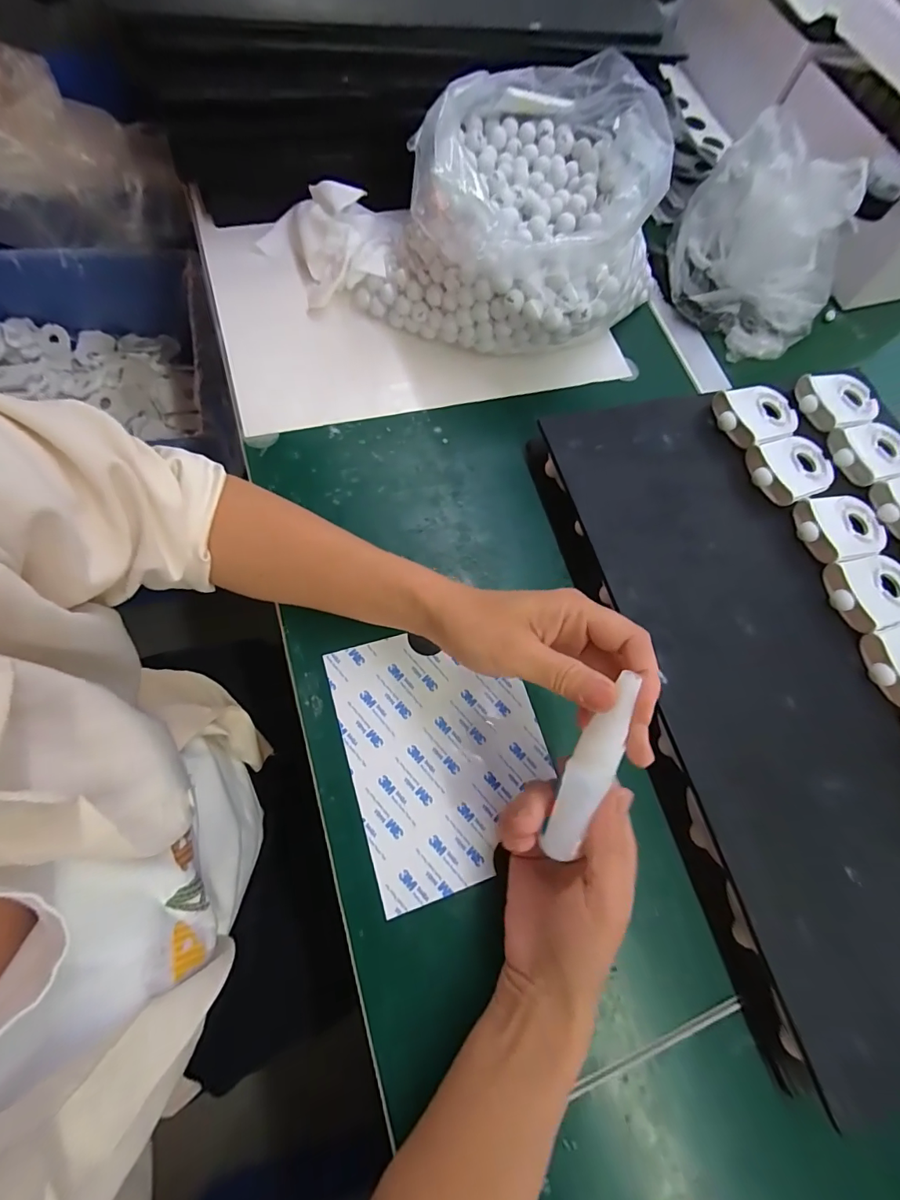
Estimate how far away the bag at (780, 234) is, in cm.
46.7
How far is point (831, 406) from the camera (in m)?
0.421
